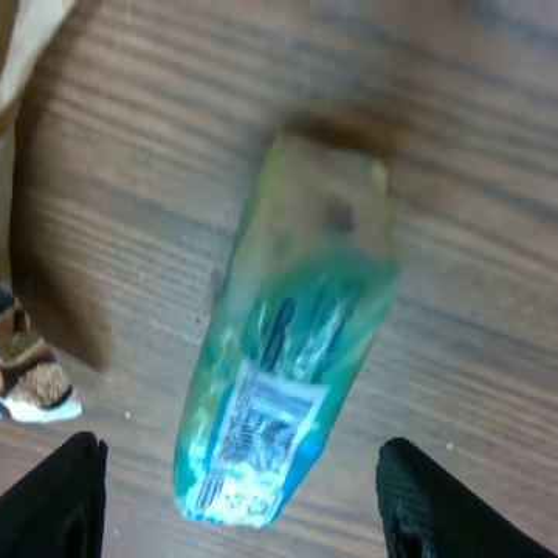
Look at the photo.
**Question:** How about the small green translucent plastic packet seen at (310,284), does it exceed 0.05 m across? Return a boolean.
**Answer:** false

**Question:** Longest side of the small green translucent plastic packet seen at (310,284) — how long?
**Answer:** ~0.086 m

